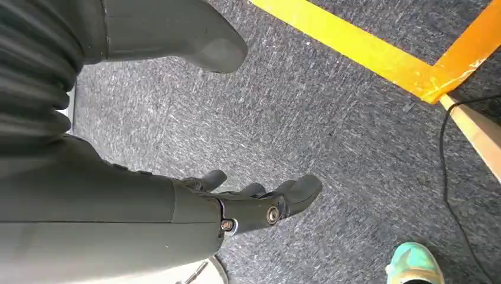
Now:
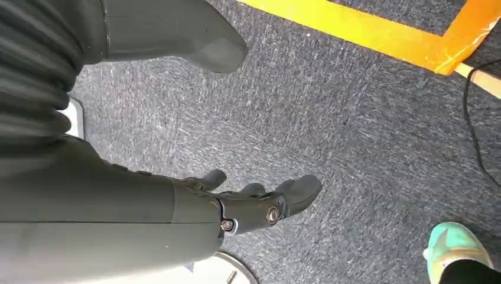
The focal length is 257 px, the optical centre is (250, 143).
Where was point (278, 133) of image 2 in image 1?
[265, 134]
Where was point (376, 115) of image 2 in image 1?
[361, 131]
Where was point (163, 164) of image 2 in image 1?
[149, 148]
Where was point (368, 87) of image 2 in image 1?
[357, 103]
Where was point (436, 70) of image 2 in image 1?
[422, 97]
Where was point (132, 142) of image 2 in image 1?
[121, 121]
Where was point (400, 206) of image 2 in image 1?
[371, 221]
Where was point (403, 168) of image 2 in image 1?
[379, 186]
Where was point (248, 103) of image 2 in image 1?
[240, 100]
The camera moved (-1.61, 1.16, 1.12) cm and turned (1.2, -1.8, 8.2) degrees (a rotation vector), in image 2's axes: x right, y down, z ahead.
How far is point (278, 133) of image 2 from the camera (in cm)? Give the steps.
Match in image 1: (265, 134)
Lens distortion: small
Corrected for the turn = (265, 134) rotated by (-1.2, 1.8, -8.2) degrees = (272, 137)
Shift in x = 272 - 278 = -6 px, too small to triangulate
Depth by eye ≈ 76.2 cm
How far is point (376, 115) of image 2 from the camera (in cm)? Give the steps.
Match in image 1: (361, 131)
Lens distortion: small
Corrected for the turn = (361, 131) rotated by (-1.2, 1.8, -8.2) degrees = (368, 120)
Shift in x = 368 - 376 = -8 px, too small to triangulate
Depth by eye ≈ 62.0 cm
